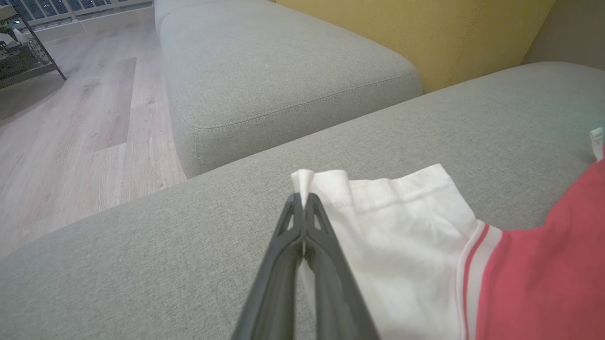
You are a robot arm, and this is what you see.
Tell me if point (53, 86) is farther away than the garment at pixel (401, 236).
Yes.
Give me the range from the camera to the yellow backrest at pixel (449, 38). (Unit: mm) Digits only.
496
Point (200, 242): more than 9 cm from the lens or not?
Yes.
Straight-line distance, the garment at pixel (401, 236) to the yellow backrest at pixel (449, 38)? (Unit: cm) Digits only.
54.5
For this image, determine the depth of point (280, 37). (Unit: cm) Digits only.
60.3
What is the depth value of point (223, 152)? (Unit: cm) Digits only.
40.2
